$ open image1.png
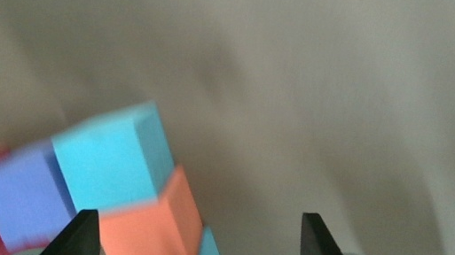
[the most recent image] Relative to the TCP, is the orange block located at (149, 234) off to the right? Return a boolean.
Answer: false
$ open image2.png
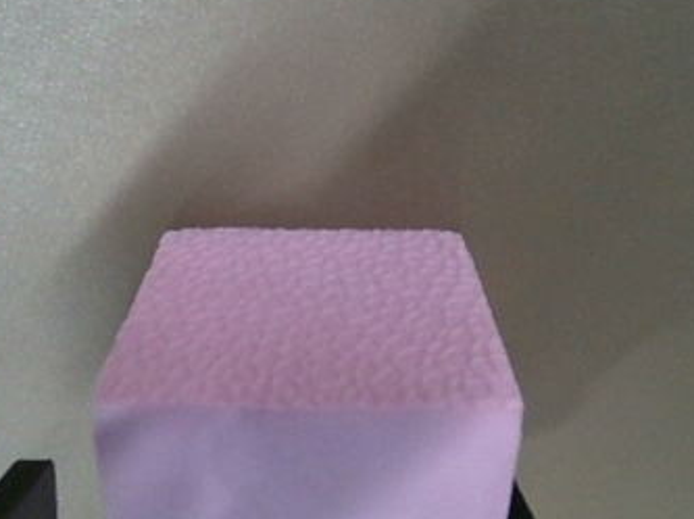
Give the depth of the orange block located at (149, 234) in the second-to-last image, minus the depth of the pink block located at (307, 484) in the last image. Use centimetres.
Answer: 12.9 centimeters
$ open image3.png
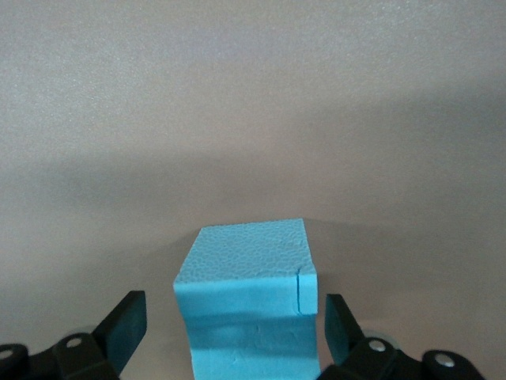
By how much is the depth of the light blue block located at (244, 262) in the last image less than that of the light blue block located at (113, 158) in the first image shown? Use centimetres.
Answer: 9.8 centimeters
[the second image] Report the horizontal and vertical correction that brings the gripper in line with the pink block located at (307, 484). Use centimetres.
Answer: 1.0 centimeters to the right, 2.9 centimeters up
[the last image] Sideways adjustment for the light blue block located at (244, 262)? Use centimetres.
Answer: 0.6 centimeters to the right
